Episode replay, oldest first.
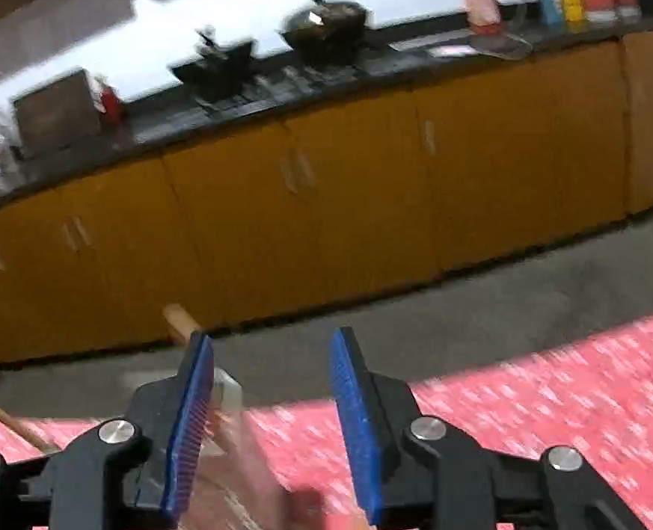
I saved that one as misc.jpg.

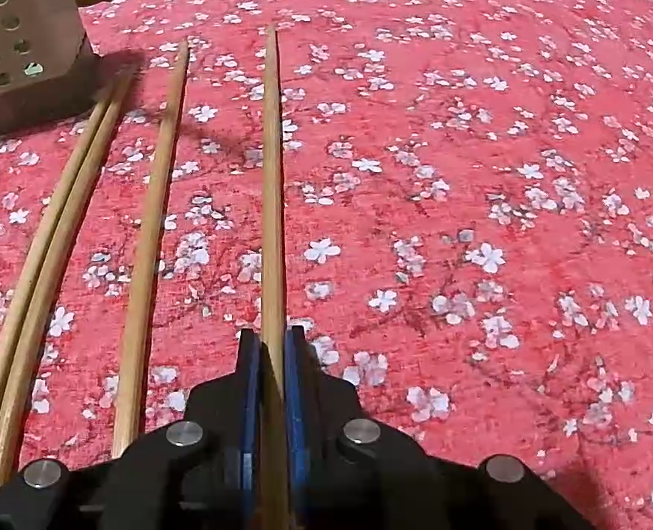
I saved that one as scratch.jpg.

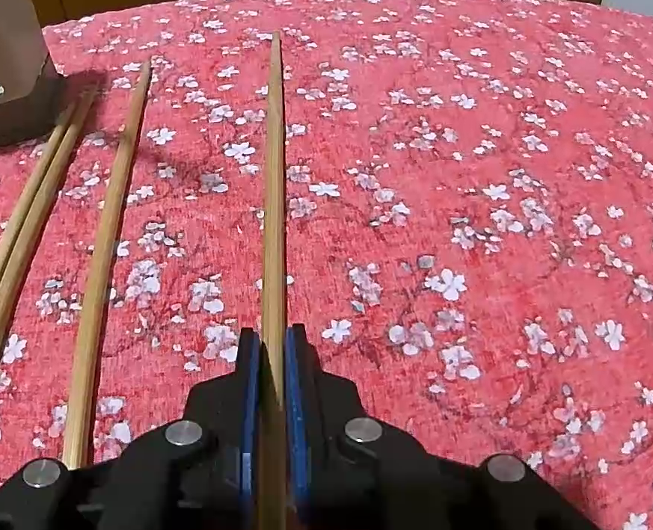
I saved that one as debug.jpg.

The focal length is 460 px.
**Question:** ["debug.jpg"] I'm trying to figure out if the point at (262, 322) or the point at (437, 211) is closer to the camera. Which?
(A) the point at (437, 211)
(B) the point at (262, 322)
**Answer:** (B)

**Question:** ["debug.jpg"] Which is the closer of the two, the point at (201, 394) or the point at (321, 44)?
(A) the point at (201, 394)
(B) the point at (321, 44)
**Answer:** (A)

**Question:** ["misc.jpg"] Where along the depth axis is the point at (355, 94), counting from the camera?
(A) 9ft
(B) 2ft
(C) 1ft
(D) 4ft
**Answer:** (D)

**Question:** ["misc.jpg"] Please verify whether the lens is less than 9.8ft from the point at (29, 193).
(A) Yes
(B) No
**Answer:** (A)

